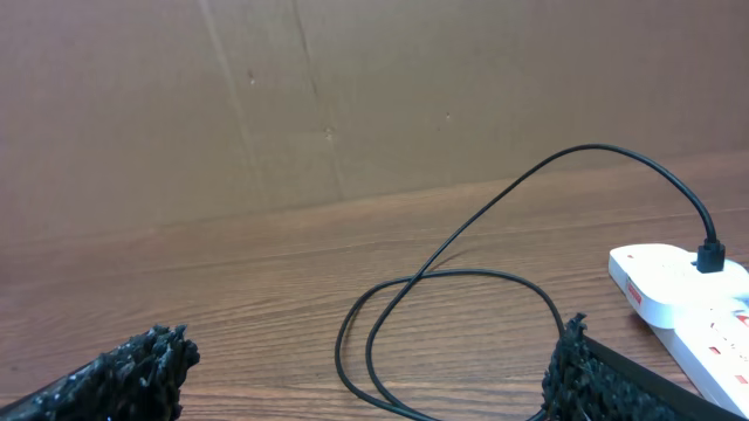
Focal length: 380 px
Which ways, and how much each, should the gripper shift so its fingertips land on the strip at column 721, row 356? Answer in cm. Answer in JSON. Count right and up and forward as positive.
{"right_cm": 22.4, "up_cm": -11.6, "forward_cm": 11.1}
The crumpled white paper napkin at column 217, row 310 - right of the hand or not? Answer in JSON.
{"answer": null}
